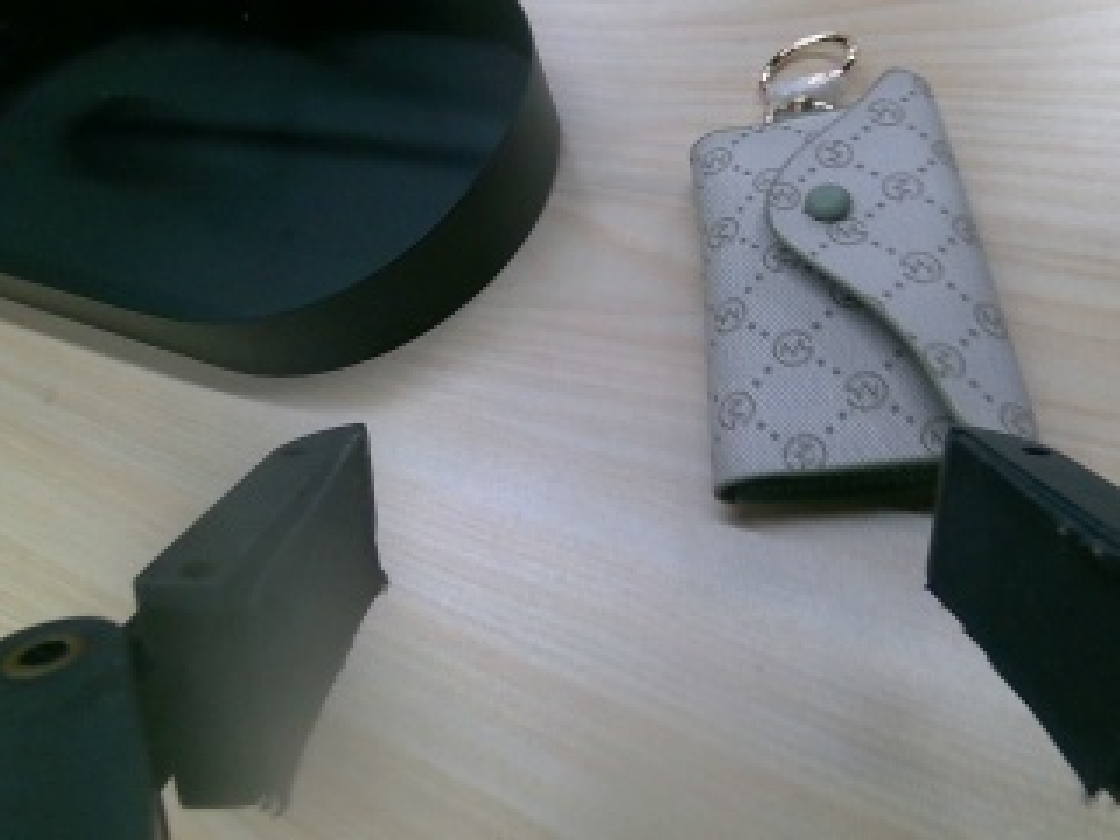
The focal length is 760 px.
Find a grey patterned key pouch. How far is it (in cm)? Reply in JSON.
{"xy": [859, 355], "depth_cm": 16.2}
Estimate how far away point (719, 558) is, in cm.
17.1
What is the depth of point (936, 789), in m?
0.141
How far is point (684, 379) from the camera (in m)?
0.194
